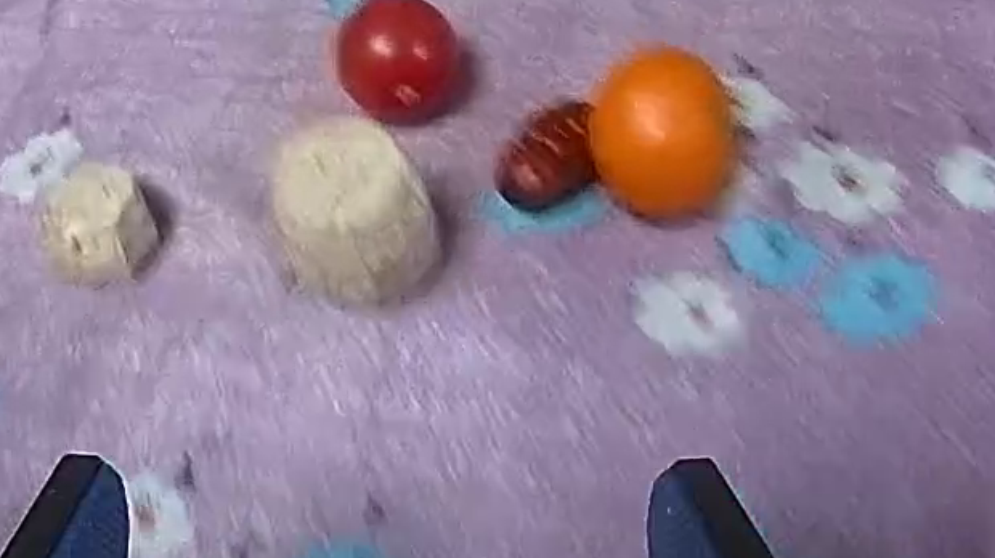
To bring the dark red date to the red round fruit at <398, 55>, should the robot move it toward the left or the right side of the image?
Left
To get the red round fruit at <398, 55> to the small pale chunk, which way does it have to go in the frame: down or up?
Down
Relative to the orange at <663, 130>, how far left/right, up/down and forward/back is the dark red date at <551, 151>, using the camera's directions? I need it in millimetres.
19 mm to the left; 3 mm down; 18 mm forward
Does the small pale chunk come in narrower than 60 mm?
Yes
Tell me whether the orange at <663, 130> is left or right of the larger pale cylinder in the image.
Right
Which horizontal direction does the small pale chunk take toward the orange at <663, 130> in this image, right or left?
Right
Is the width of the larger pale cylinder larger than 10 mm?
Yes
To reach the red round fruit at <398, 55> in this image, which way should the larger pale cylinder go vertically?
Up
